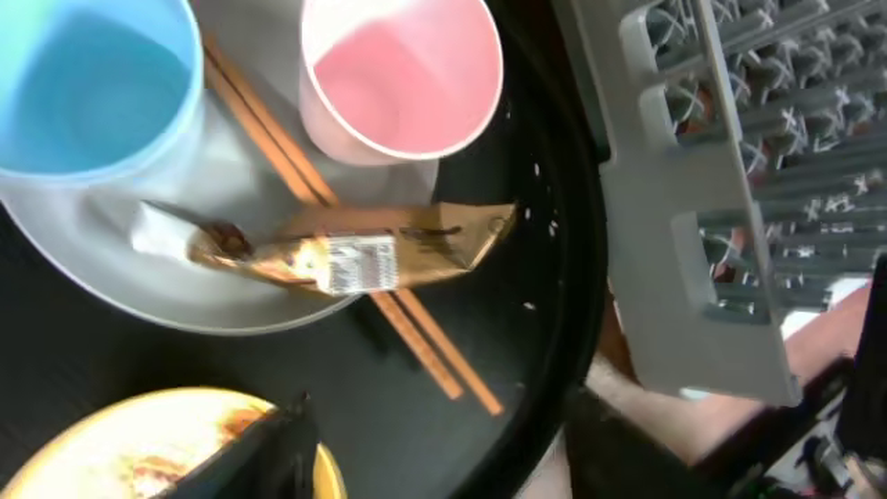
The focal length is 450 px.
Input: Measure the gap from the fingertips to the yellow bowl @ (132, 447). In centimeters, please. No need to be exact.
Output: 18cm
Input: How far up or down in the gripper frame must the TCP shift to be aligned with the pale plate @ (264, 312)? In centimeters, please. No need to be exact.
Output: 5cm down
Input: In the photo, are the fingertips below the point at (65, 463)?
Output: No
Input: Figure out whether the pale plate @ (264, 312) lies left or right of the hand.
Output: Left
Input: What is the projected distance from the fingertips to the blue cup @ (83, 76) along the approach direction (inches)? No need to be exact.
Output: 5in
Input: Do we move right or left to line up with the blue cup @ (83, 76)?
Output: Left
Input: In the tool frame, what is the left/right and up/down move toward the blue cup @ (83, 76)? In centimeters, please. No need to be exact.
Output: 15cm left; 5cm up
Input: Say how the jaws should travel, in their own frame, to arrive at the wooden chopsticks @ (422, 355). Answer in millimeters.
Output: 11mm left; 78mm down; 113mm forward
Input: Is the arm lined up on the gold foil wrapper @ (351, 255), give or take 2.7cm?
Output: No
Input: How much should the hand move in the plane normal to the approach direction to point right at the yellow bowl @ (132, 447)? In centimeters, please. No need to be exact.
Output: 14cm left; 10cm down
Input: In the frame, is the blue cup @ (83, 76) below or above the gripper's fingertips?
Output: Above
